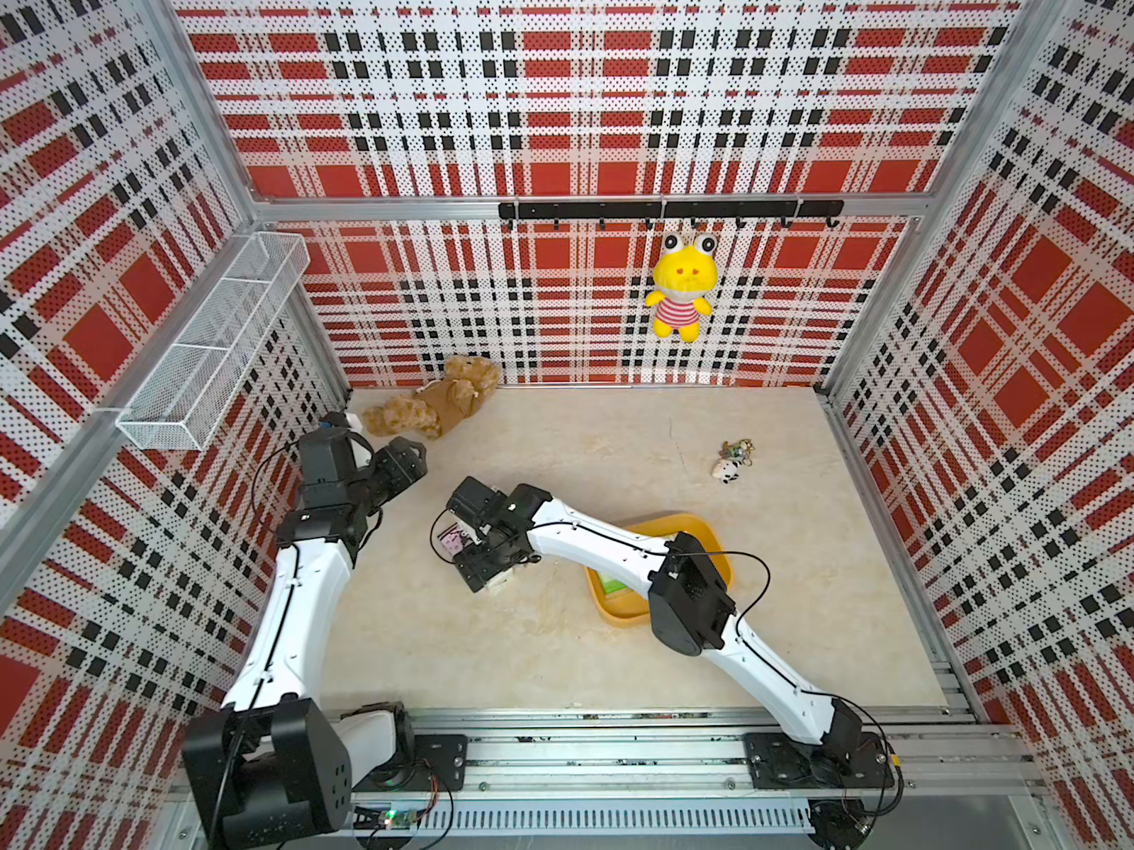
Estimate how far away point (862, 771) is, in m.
0.740
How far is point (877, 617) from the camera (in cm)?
89.6
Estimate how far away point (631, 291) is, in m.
1.096
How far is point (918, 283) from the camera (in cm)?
98.5
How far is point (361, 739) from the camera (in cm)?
56.5
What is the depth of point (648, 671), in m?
0.846
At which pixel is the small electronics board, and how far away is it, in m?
(392, 817), 0.703 m
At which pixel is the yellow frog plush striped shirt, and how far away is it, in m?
(685, 271), 0.926 m
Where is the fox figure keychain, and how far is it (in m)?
(744, 450), 1.102 m
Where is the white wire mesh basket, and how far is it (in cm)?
(175, 407), 69.3 cm
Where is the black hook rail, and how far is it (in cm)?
(554, 210), 89.6 cm
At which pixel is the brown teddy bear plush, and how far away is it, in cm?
(432, 409), 107.4 cm
